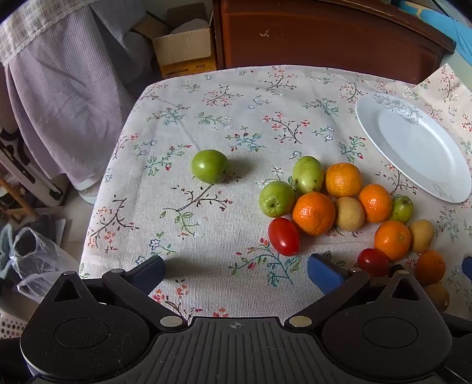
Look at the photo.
The cardboard box at (187, 52) is the destination. Which way should the floral cloth at (266, 118) be pushed: left or right?
=> left
Is the width of the green fruit at (277, 196) small enough for fingers that open to 50 mm?
=> Yes
For the green fruit at (277, 196) to end up at the cardboard box at (187, 52), does it shift right or left?
=> left
Would getting the floral cloth at (266, 118) to the green fruit at (277, 196) involve moving it closer to the camera or farther from the camera?
=> closer
